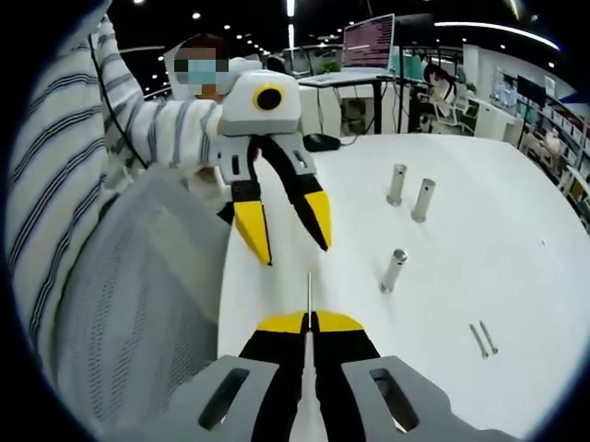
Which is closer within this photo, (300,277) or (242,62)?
(242,62)

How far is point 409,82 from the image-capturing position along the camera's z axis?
121.7cm

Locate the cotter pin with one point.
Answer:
(308, 294)

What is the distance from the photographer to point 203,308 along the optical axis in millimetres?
211

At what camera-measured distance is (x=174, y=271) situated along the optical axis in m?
0.201

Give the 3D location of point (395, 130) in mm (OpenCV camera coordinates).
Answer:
(955, -992, 1712)

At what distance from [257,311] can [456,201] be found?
1.199 feet

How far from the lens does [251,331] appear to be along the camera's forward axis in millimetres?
184

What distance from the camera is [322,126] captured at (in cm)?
181.3

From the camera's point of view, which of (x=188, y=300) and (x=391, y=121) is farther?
(x=391, y=121)

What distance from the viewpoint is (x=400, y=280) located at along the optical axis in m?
0.201

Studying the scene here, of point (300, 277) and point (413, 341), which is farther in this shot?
point (300, 277)

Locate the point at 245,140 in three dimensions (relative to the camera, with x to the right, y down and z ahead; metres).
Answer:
(-0.057, -0.082, 0.170)

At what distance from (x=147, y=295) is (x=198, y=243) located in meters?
0.109

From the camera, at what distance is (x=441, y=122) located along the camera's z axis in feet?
5.192

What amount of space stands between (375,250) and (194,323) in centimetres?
24.8

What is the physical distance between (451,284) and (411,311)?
6.7 centimetres

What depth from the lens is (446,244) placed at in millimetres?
220
